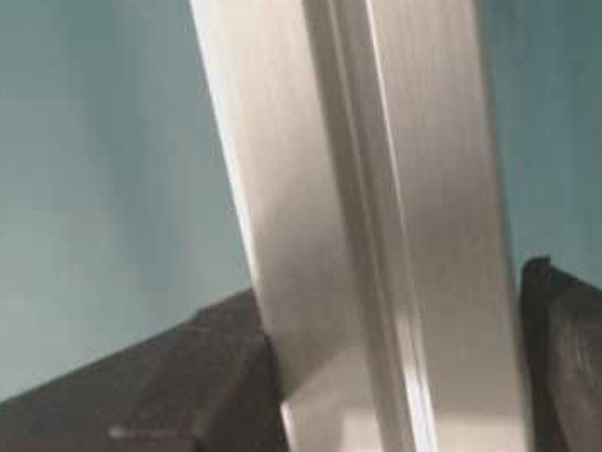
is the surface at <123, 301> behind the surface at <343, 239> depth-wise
yes
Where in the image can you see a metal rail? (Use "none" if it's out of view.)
<353, 147>
